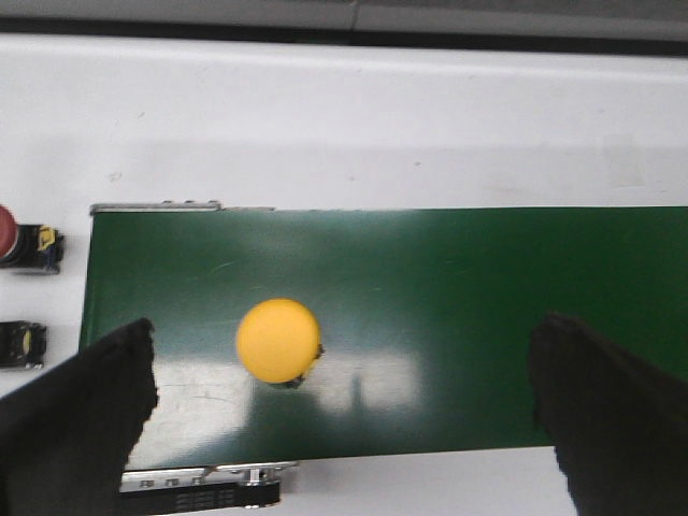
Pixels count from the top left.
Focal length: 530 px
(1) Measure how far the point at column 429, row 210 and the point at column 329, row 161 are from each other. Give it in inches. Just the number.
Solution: 4.3
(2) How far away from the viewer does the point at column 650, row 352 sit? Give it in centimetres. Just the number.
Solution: 32.4
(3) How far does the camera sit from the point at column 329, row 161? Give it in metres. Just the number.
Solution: 0.412
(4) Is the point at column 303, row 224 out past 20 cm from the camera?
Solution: yes
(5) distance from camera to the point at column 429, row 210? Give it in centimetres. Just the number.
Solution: 33.4
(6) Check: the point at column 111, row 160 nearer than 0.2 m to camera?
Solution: no
